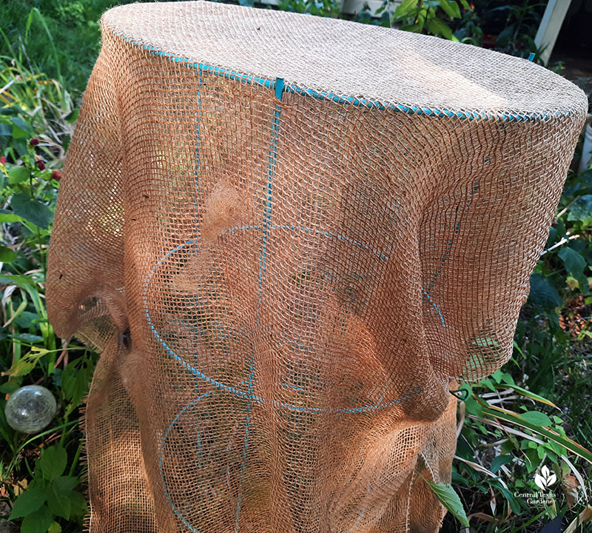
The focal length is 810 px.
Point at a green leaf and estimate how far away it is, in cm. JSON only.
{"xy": [529, 394], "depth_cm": 116.2}
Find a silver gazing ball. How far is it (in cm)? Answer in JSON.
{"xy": [30, 409], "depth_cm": 106.1}
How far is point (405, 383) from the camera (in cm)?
79.3
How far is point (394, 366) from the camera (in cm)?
79.0
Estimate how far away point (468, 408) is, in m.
1.106
